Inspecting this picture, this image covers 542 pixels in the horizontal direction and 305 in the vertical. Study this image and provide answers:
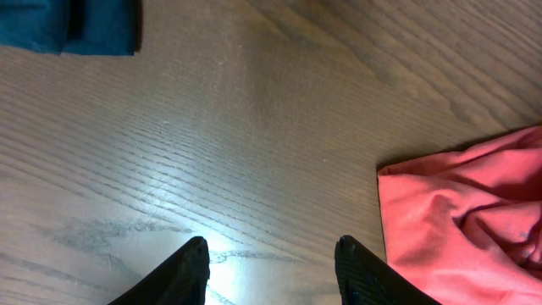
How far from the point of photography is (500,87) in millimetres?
259

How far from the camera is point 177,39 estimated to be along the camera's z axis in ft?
0.688

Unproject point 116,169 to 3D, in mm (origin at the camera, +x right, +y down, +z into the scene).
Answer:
(-127, 14, 222)

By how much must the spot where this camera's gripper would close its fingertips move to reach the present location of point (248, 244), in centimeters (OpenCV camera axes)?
(-2.2, 5.0, 15.8)

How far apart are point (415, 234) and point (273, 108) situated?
6.95 inches

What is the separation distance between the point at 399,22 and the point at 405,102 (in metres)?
0.069

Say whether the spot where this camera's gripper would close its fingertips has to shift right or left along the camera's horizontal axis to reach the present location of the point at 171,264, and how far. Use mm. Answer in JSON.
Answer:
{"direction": "left", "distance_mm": 25}

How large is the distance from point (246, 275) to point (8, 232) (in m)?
0.198

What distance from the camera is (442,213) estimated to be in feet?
0.814

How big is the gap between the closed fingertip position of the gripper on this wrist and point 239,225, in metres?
0.159

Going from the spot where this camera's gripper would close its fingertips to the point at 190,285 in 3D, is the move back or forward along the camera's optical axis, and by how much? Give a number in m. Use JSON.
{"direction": "back", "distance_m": 0.019}

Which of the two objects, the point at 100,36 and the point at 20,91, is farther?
the point at 20,91

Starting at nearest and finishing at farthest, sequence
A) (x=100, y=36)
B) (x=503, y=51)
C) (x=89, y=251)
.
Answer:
(x=100, y=36) < (x=89, y=251) < (x=503, y=51)

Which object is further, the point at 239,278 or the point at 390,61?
the point at 239,278

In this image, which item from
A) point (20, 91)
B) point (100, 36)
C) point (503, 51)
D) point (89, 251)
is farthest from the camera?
point (503, 51)

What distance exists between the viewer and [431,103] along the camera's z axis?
0.828ft

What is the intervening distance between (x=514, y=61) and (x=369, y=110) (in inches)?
5.89

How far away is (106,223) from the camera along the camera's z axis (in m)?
0.229

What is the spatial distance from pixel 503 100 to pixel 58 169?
401 mm

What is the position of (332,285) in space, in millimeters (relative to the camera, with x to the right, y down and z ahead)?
(60, 134, 276)

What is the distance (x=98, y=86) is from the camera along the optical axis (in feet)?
0.682

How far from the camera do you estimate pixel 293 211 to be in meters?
0.253

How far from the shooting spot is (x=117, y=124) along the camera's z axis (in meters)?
0.215

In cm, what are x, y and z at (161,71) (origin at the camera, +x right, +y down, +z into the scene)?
(-8.7, -6.3, 21.2)

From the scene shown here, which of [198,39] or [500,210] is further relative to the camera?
[500,210]

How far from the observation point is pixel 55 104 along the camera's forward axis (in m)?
0.206

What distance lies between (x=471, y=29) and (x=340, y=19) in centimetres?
12.3
